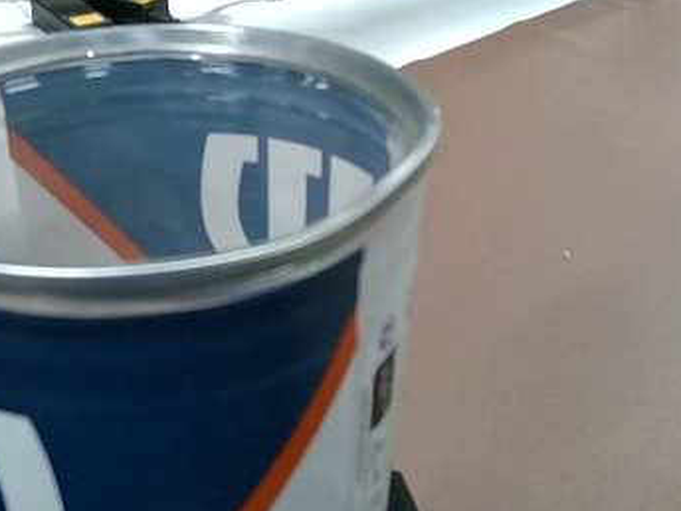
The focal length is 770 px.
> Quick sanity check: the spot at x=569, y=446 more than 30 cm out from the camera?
Yep.
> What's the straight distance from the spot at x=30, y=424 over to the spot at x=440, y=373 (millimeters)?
That's roughly 369 mm.
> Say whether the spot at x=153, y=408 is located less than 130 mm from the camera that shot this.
Yep.
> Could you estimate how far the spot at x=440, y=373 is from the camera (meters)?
It's roughly 0.433 m from the lens.
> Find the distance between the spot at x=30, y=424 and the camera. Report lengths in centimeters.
Looks like 7.7 cm.
